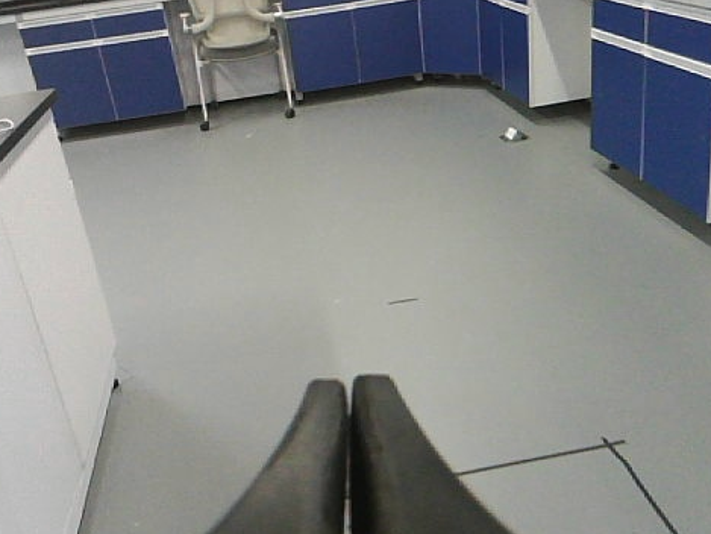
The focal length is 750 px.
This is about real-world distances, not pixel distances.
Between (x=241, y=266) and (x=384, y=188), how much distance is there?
0.770 meters

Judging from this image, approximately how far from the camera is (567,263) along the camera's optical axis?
2.303 metres

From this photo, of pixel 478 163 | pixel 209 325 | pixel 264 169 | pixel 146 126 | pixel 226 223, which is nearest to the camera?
pixel 209 325

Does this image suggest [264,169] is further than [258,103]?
No

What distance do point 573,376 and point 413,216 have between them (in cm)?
111.2

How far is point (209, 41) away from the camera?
4.046 meters

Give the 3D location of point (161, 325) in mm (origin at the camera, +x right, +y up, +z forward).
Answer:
(-582, -175, 2258)

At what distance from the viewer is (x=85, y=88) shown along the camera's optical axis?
417.6cm

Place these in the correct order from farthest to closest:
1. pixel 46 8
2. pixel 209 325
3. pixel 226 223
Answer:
1. pixel 46 8
2. pixel 226 223
3. pixel 209 325

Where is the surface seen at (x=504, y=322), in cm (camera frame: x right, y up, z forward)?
(40.3, -15.0, 204.8)

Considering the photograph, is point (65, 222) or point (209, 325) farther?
point (209, 325)

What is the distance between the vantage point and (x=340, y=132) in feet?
12.676

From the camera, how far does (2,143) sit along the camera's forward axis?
1.347m

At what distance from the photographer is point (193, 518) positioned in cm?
152.6

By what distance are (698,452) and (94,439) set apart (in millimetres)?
1275

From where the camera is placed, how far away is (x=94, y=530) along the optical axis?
60.11 inches

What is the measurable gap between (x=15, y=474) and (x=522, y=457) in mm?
957

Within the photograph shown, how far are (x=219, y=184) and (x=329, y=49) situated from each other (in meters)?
1.392

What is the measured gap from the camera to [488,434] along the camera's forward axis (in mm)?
1649

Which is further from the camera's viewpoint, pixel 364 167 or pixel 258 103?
pixel 258 103

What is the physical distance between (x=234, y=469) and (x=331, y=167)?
1.953m

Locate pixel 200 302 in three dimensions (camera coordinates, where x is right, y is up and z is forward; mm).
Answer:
(-486, -112, 2362)

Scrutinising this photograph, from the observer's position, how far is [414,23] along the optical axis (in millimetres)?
4349
